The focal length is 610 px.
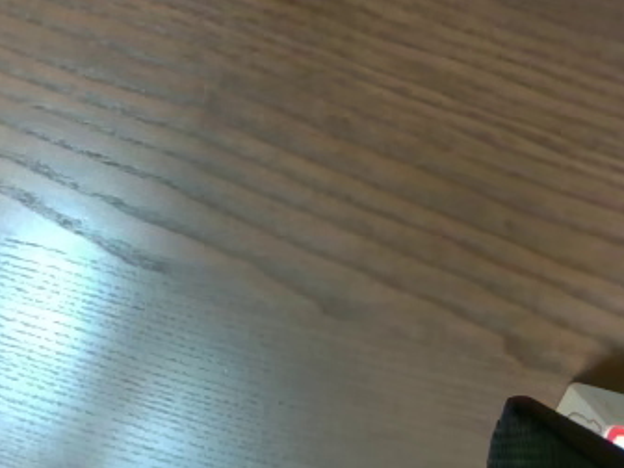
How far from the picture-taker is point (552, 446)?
0.283 ft

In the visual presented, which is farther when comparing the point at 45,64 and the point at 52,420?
the point at 52,420

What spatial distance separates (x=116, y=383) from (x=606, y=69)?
0.233m

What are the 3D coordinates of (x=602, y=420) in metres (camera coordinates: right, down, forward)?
(0.113, 0.074, 0.263)

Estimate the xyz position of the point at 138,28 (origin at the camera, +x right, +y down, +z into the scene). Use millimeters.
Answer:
(-64, -76, 213)

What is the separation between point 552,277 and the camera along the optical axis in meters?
0.267

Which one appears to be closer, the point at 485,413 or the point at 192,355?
the point at 192,355

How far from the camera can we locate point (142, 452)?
0.274 m

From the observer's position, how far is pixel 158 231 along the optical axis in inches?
9.44

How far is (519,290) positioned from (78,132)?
0.624 feet

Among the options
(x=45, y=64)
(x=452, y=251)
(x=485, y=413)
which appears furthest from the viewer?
(x=485, y=413)

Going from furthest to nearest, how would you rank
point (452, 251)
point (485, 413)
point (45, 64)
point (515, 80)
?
point (485, 413) → point (452, 251) → point (515, 80) → point (45, 64)

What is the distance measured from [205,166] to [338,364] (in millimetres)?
105

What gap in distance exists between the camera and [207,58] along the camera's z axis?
22.0cm

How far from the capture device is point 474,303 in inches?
10.51

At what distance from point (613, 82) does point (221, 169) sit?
0.149 metres

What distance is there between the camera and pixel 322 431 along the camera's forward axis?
0.920ft

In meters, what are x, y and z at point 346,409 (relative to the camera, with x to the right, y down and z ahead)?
(0.014, 0.078, 0.277)

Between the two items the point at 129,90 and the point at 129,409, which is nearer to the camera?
the point at 129,90

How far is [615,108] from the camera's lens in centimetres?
24.6

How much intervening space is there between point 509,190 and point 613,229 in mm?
46

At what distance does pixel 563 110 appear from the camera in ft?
0.801

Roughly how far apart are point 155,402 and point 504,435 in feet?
0.654
